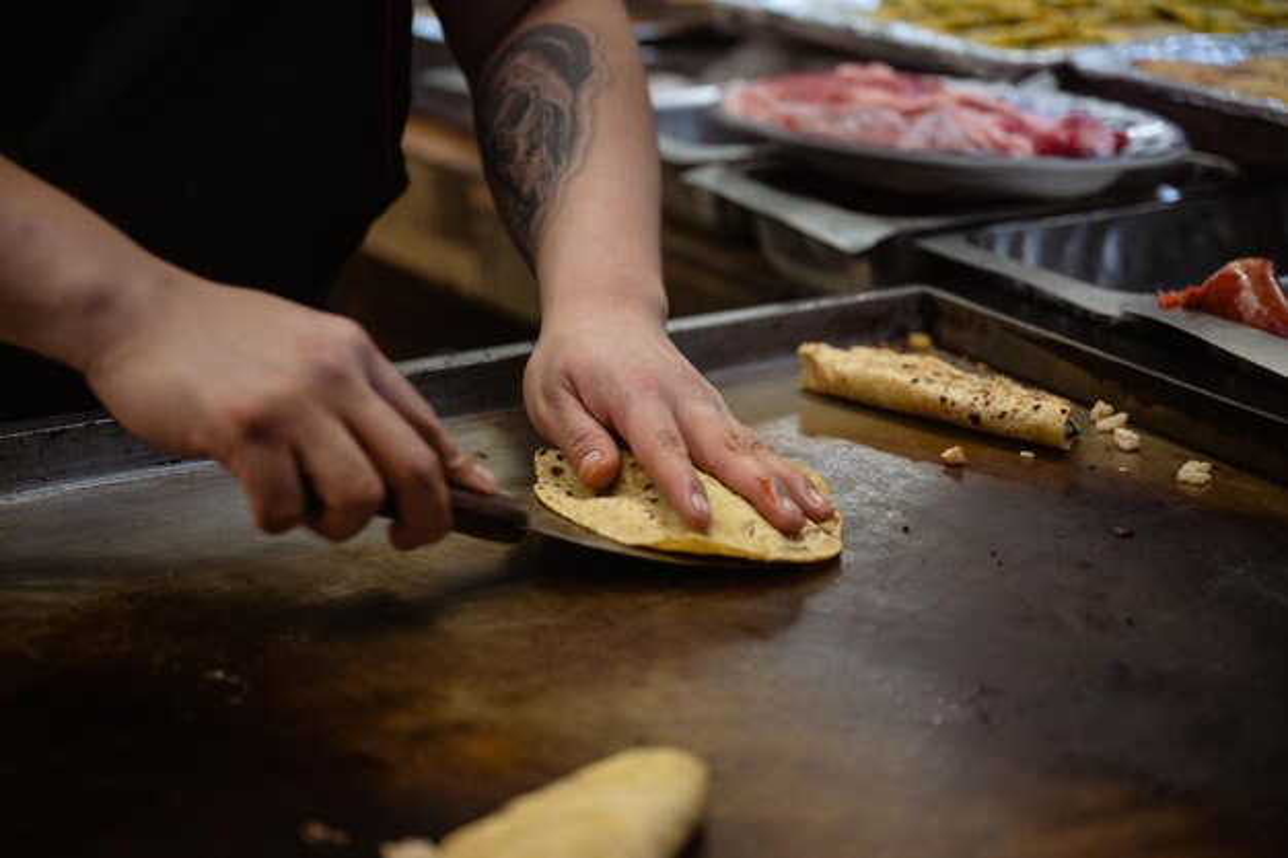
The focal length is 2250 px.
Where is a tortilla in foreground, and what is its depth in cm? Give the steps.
Position in the image: (665, 527)
Endpoints: (533, 486), (838, 548)
Size in pixels = √((838 − 533)² + (548 − 486)²) = 311 px
Actual size ≈ 14.5 cm
Depth = focal length × actual size / size in pixels = 2250 × 14.5 / 311 = 104.9 cm
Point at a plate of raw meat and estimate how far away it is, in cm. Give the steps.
Position in the image: (951, 132)
Endpoints: (717, 108), (1186, 153)
Size in pixels = √((1186 − 717)² + (153 − 108)²) = 471 px
Actual size ≈ 31.4 cm
Depth = focal length × actual size / size in pixels = 2250 × 31.4 / 471 = 150.0 cm
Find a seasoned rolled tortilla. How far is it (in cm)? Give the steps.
Position in the image: (937, 391)
Endpoints: (797, 354), (1075, 426)
Size in pixels = √((1075 − 797)² + (426 − 354)²) = 287 px
Actual size ≈ 15.1 cm
Depth = focal length × actual size / size in pixels = 2250 × 15.1 / 287 = 118.4 cm
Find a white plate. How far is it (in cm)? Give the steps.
Position in the image: (992, 169)
Endpoints: (721, 120), (1186, 149)
Size in pixels = √((1186 − 721)² + (149 − 120)²) = 466 px
Actual size ≈ 30.2 cm
Depth = focal length × actual size / size in pixels = 2250 × 30.2 / 466 = 145.8 cm
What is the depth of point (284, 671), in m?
0.976
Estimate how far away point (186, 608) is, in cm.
101.7
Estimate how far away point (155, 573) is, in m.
1.041
